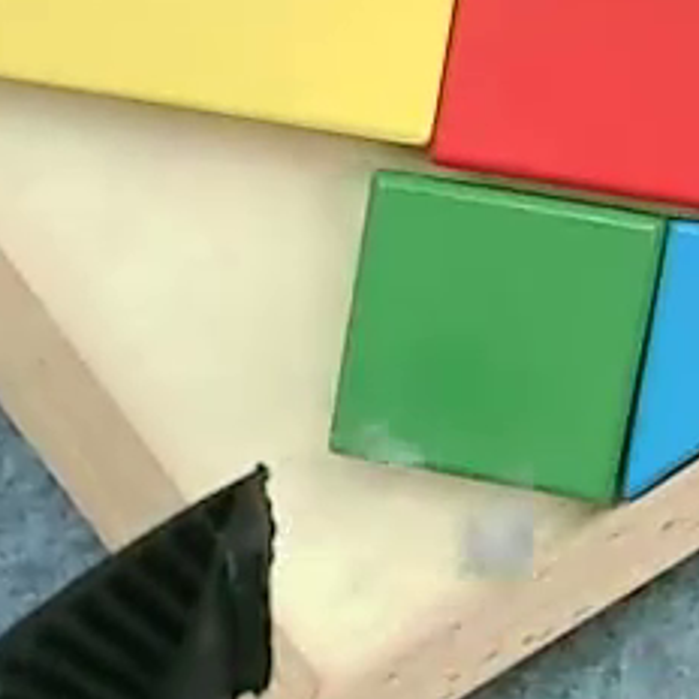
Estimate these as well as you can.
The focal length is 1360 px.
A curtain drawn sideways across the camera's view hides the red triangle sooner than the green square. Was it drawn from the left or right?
Right.

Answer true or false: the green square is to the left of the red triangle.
True.

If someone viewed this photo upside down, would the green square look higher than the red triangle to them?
Yes.

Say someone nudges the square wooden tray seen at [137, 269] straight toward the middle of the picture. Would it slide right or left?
Right.

